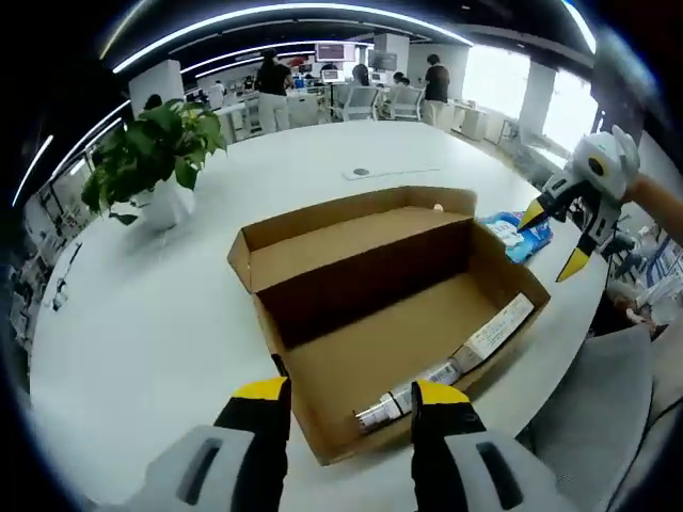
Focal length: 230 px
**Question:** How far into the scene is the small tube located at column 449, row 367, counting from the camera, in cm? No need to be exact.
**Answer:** 20 cm

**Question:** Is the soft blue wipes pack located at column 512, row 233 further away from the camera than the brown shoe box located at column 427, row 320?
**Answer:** yes

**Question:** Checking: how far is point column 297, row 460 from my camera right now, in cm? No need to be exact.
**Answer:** 17 cm

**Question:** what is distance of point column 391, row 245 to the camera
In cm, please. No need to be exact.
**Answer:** 23 cm

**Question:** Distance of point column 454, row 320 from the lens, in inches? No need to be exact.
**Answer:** 11 in

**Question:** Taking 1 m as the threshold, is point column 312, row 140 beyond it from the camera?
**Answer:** no

